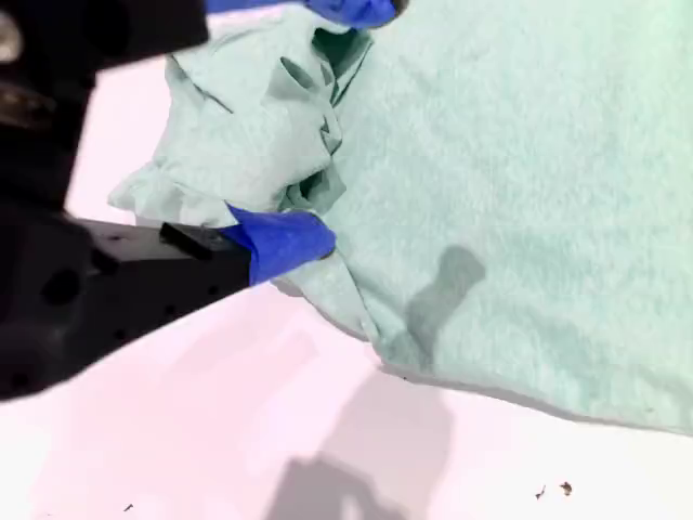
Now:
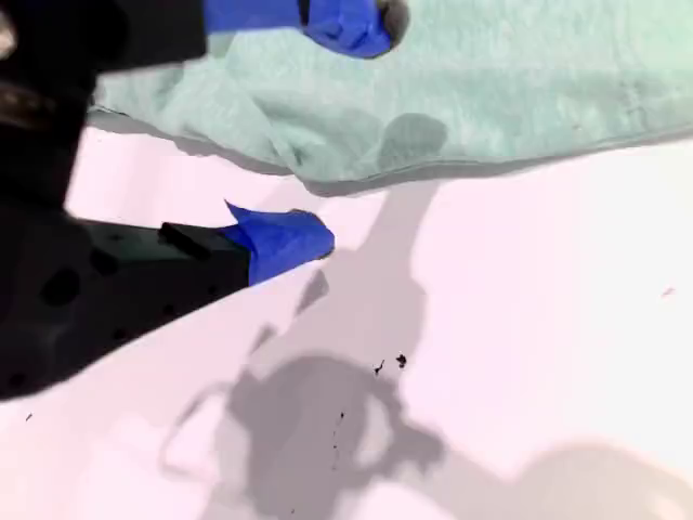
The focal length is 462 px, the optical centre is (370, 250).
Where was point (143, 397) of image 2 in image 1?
[258, 477]
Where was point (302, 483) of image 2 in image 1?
out of view
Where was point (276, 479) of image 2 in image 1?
out of view
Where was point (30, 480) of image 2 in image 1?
out of view
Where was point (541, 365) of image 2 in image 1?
out of view
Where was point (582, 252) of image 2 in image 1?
out of view
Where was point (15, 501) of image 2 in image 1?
out of view
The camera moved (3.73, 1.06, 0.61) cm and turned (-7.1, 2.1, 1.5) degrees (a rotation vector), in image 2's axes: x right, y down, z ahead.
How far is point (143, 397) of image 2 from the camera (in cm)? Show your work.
Same point in image 1: (258, 477)
Lens distortion: too large to triangulate
Depth by eye ≈ 17.0 cm
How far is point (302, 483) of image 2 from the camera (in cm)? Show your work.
Same point in image 1: out of view, so can't triangulate
Depth by eye ≈ 13.5 cm
